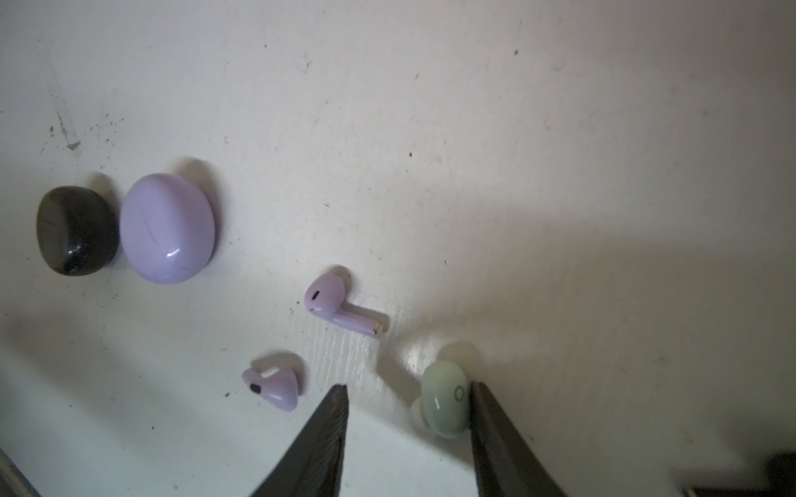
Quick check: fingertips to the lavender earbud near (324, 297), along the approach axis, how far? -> 2.3 centimeters.
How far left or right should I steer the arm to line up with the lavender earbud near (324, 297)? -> 3.0 centimeters left.
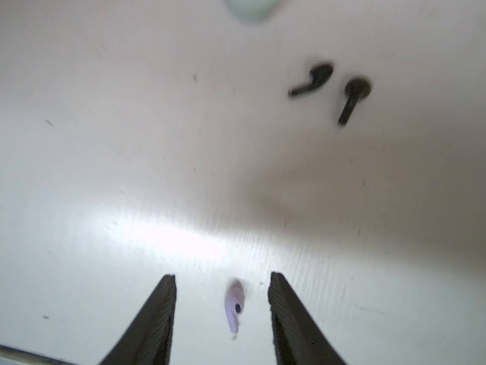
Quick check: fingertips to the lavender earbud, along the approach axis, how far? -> 4.4 centimeters.
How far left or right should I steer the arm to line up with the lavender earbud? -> 0.9 centimeters right.
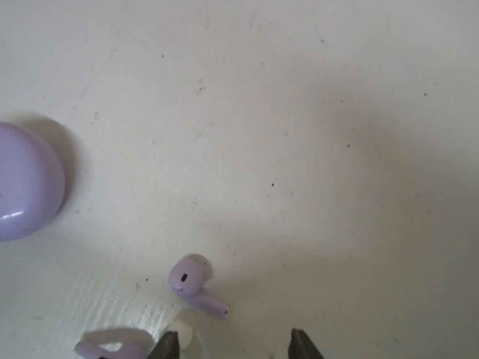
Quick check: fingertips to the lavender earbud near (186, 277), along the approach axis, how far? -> 2.2 centimeters.
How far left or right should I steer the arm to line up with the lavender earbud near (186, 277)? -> 2.0 centimeters left.
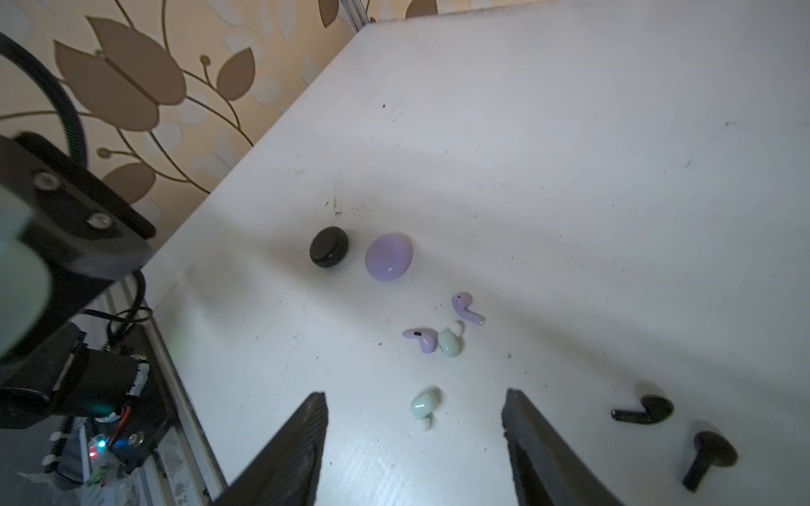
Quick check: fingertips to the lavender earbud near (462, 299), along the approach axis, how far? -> 14.1 centimeters.
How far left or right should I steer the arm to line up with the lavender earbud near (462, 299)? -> 4.4 centimeters right.
